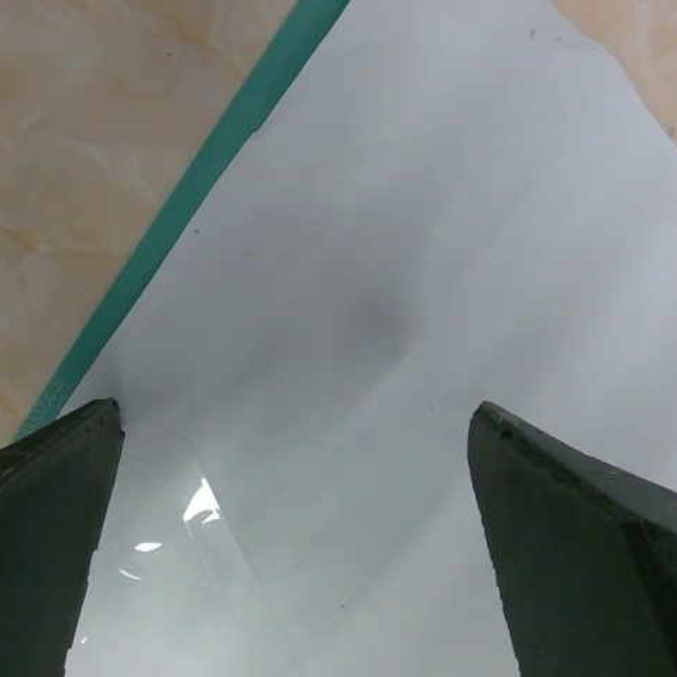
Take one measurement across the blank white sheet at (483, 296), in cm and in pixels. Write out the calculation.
Real span: about 17.6 cm
Endpoints: (221, 517), (668, 142)
Apparent span = sqrt((668 - 221)^2 + (517 - 142)^2) = 583 px
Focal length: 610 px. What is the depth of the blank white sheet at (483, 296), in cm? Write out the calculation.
Distance = focal length * real span / apparent span = 610 * 17.6 / 583 = 18.4 cm
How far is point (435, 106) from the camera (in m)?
0.158
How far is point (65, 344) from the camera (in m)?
0.145
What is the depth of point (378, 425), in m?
0.179
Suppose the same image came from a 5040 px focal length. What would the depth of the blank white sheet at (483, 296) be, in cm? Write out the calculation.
Distance = focal length * real span / apparent span = 5040 * 17.6 / 583 = 152.2 cm
